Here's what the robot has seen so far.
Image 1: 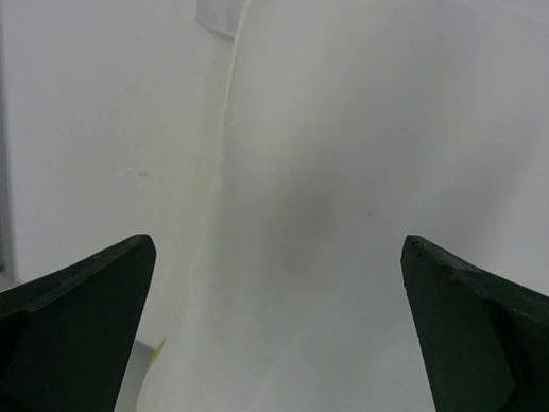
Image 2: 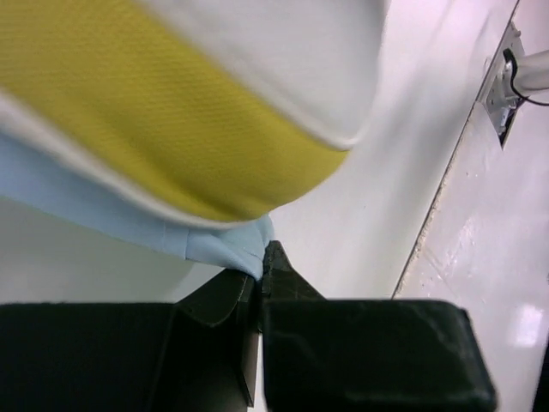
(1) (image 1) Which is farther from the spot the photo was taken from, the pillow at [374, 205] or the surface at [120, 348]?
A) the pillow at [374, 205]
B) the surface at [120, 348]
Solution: A) the pillow at [374, 205]
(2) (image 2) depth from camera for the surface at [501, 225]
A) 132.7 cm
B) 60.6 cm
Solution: B) 60.6 cm
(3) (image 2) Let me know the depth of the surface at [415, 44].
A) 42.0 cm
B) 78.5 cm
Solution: A) 42.0 cm
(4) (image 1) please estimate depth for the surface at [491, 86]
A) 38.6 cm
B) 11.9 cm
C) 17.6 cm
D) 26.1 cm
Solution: D) 26.1 cm
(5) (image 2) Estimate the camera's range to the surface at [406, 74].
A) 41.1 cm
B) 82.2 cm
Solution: A) 41.1 cm
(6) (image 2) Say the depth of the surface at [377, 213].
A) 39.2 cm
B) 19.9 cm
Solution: A) 39.2 cm
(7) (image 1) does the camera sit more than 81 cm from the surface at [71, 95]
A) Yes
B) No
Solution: B) No
